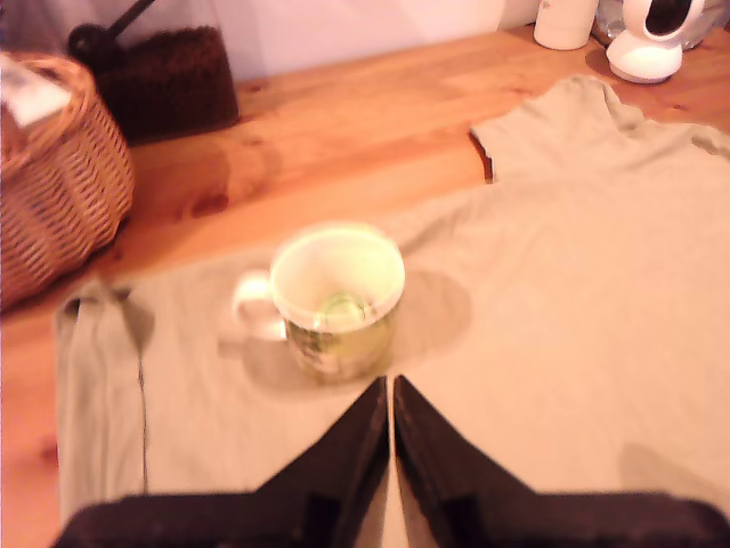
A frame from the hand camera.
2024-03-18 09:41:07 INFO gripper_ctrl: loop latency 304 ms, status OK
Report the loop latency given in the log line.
The loop latency is 304 ms.

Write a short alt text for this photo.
A dark gripper reaches toward a mug standing on a beige cloth, with household items behind it.

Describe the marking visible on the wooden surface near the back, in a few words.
Dark knots in the wood grain

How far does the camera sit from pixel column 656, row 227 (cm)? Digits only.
43.8

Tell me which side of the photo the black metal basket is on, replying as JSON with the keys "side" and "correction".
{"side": "left", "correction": "The basket is brown wicker, not black metal."}

